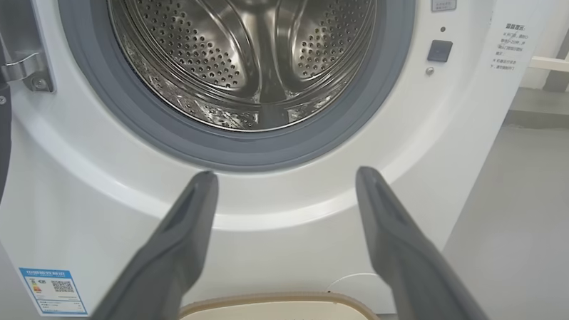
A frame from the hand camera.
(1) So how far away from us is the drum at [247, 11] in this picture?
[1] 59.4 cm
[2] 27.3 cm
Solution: [1]
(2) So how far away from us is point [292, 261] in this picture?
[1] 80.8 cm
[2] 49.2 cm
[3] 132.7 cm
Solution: [2]
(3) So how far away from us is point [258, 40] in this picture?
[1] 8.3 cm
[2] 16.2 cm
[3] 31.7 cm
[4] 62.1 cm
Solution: [4]
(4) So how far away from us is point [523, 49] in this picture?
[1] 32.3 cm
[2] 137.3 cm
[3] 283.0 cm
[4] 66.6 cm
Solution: [1]
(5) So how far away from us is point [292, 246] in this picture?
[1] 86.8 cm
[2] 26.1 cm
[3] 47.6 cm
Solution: [3]
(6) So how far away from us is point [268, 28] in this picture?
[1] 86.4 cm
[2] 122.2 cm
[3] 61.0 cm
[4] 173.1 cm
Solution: [3]
